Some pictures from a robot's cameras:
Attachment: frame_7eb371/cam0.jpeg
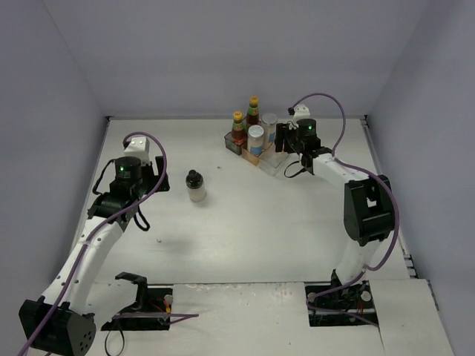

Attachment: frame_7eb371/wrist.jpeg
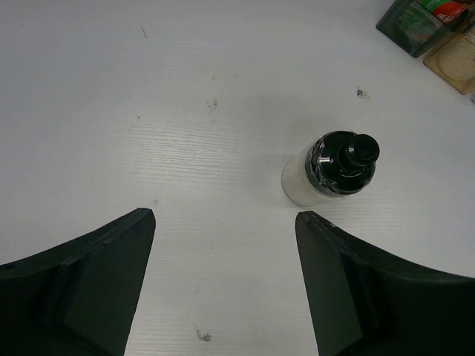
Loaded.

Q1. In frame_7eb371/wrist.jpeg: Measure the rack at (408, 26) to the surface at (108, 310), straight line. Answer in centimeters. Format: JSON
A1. {"result_cm": 44.3}

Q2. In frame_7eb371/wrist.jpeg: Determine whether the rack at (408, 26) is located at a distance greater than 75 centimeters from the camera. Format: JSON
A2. {"result": false}

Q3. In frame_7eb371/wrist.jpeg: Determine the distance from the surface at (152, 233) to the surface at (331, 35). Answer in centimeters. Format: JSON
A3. {"result_cm": 37.5}

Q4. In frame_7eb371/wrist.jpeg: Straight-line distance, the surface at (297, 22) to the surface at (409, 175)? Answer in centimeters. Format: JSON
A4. {"result_cm": 25.0}

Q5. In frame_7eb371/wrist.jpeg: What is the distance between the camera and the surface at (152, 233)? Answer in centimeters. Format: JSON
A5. {"result_cm": 14.8}

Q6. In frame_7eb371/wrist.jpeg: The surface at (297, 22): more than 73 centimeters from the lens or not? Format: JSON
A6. {"result": false}

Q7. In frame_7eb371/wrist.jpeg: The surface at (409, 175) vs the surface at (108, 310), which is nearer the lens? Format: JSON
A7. {"result": "surface at (108, 310)"}

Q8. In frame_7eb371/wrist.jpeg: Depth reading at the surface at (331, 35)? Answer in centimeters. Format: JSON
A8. {"result_cm": 39.1}

